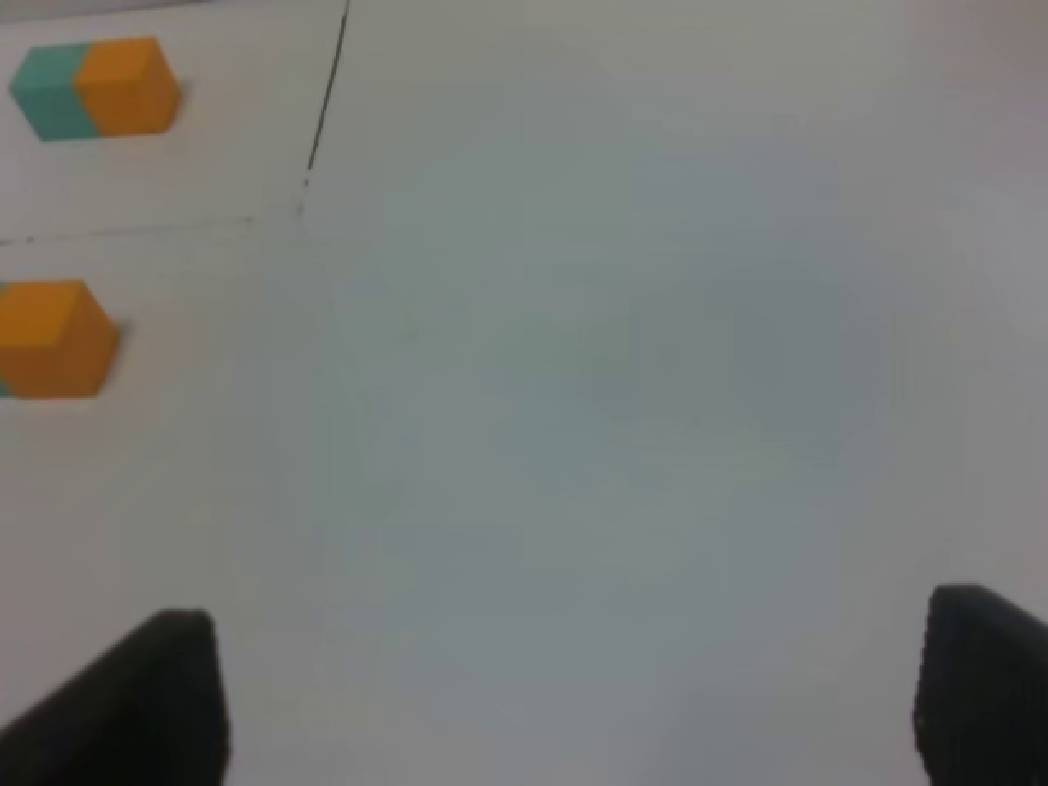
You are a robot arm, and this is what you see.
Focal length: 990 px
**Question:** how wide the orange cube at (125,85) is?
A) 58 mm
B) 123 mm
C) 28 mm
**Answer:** A

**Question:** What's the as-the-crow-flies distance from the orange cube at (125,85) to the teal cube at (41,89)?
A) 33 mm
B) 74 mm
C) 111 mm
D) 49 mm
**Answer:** D

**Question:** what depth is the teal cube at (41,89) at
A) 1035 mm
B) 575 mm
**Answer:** B

